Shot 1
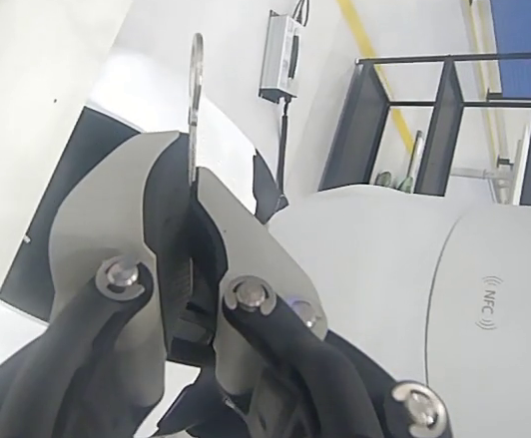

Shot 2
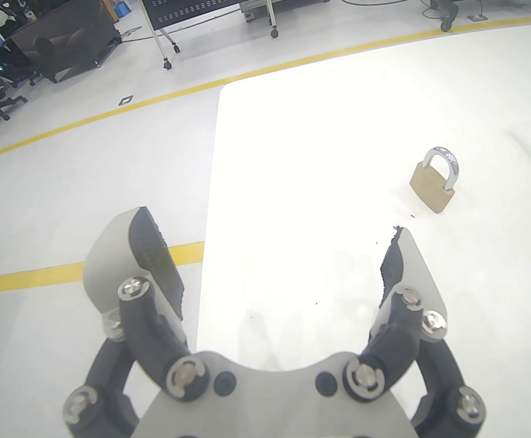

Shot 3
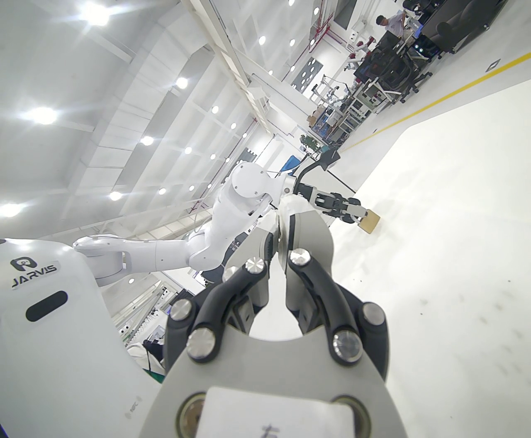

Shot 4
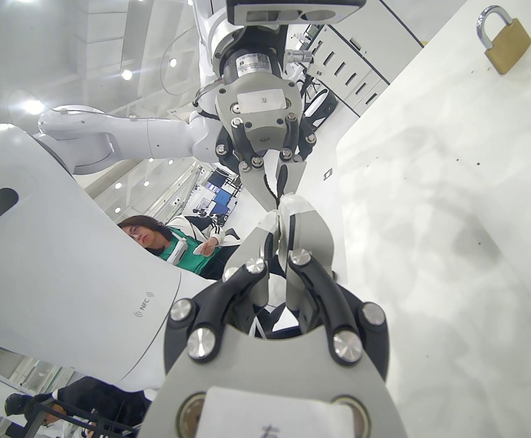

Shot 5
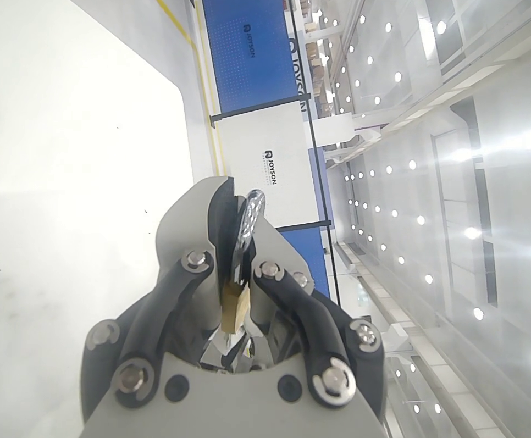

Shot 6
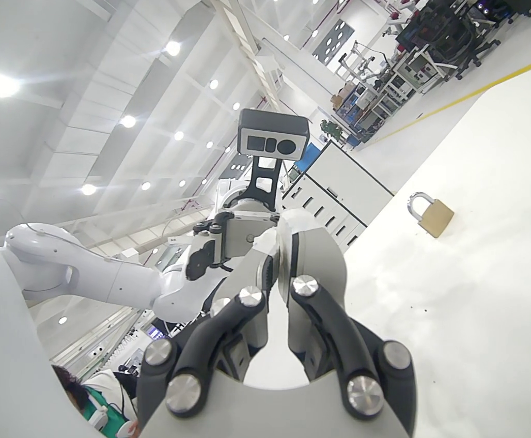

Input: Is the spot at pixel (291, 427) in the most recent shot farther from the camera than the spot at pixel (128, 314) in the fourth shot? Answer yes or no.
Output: no
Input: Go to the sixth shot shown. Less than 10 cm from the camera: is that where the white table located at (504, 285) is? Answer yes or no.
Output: no
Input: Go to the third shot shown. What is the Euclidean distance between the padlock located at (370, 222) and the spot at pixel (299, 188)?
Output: 17 cm
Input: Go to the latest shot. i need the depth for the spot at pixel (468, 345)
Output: 19 cm
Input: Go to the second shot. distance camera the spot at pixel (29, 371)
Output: 100 cm
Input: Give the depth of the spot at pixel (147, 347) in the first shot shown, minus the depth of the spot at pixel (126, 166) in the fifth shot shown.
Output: -28 cm
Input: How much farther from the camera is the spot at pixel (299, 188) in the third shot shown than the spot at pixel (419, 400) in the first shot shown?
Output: 38 cm
